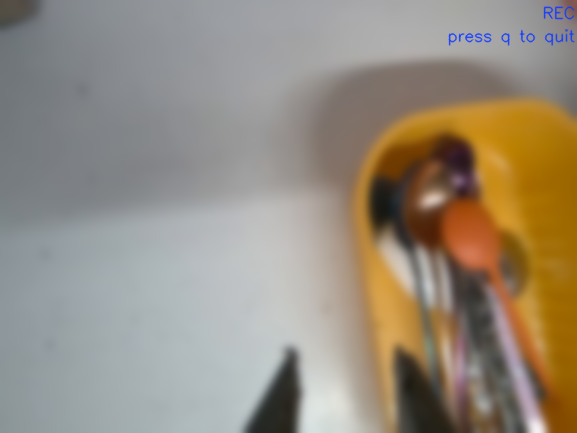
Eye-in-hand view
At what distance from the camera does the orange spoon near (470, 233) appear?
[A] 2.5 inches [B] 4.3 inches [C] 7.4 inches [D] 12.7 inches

[C]

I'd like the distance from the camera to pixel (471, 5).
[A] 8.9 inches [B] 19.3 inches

[A]

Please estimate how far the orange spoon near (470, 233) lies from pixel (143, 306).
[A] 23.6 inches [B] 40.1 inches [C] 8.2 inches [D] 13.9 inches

[C]

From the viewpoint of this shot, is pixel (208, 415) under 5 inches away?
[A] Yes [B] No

[B]

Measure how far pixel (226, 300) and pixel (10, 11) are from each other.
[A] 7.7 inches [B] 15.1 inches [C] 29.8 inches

[A]

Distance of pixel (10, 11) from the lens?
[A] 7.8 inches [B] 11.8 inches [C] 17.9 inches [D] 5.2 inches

[A]

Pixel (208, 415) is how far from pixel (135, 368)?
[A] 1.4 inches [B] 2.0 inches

[B]

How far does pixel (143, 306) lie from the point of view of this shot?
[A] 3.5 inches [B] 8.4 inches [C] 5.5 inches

[B]

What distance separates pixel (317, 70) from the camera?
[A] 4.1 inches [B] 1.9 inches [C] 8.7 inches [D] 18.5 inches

[C]

